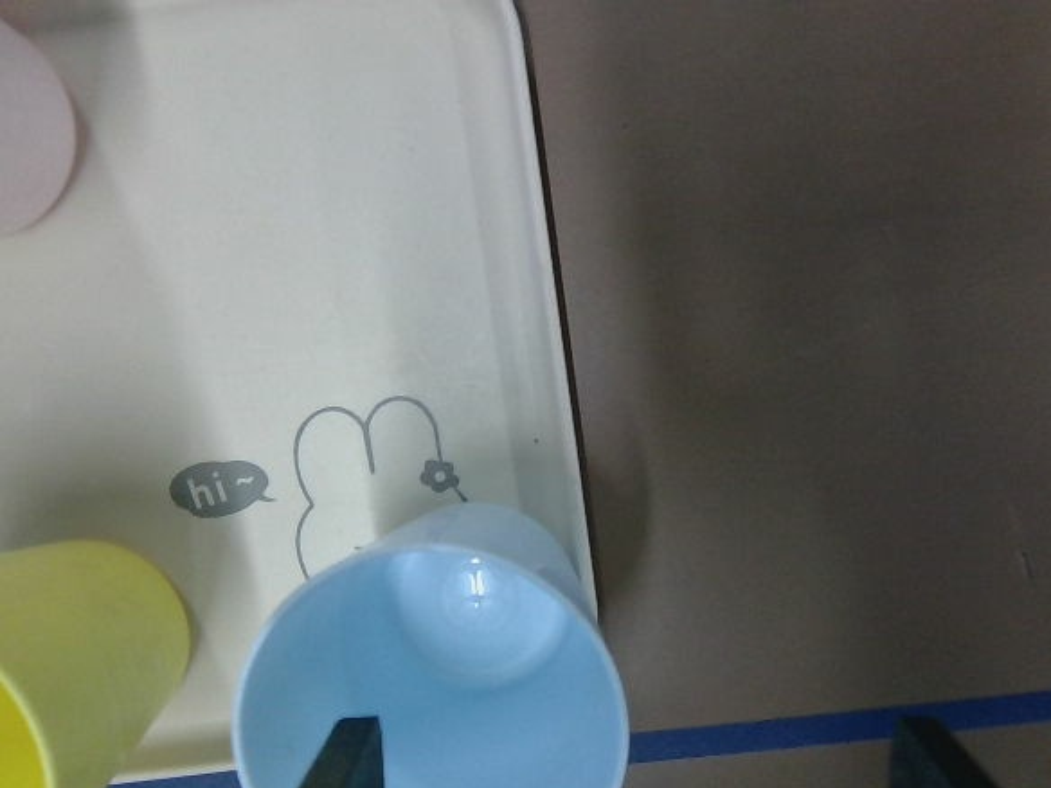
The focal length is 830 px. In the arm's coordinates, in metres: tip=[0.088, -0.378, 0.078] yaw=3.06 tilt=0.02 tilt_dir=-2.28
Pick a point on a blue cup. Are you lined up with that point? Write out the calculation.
Blue cup: pixel (454, 630)
Where the gripper would land: (621, 598)
Error right in the image ≈ -0.050 m
Error up in the image ≈ -0.008 m
Image right, in the arm's axes = (cos(yaw), sin(yaw)) = (cos(3.06), sin(3.06)) = (-0.997, 0.082)
Image up, in the arm's axes = (-sin(yaw), cos(yaw)) = (-0.082, -0.997)
Move = error right × image right + error up × image up = -0.050 × (-0.997, 0.082) + (-0.008) × (-0.082, -0.997) = (0.051, 0.004) m
New position = tip + move = (0.088, -0.378) + (0.051, 0.004) = (0.139, -0.374) m
Length of the move = √(0.051² + 0.004²) = 0.051 m
Lined up (within 0.02 m)? 0.051 ≥ 0.02, so no
